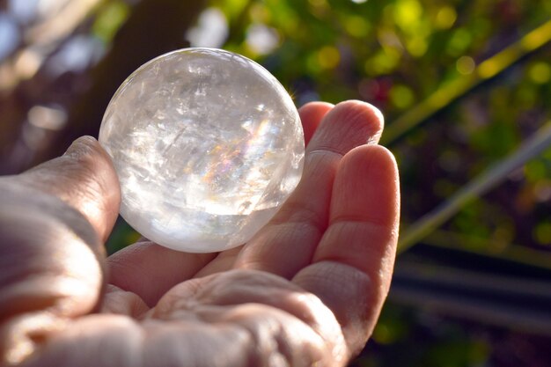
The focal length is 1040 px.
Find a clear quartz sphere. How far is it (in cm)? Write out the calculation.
Position in the image: (202, 149)
Edges: (196, 48), (209, 251)
Size in pixels = √((209 − 196)² + (251 − 48)²) = 203 px
True size ≈ 5.5 cm
Depth = focal length × true size ÷ size in pixels = 1040 × 5.5 ÷ 203 = 28.2 cm
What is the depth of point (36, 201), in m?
0.253
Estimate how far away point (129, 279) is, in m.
0.300
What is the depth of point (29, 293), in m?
0.231
